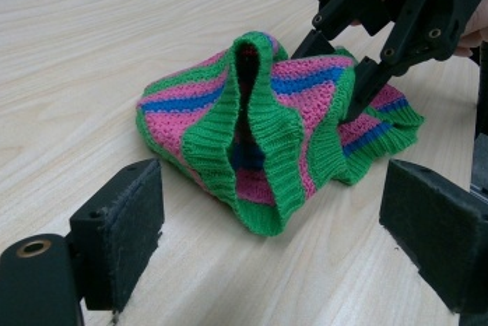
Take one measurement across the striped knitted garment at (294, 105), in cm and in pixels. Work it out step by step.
True size ≈ 10.5 cm
Edges: (189, 175), (355, 65)
Size in the image = √((355 − 189)² + (175 − 65)²) = 199 px
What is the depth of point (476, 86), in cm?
34.9
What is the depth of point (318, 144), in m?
0.158
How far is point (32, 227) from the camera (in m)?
0.137
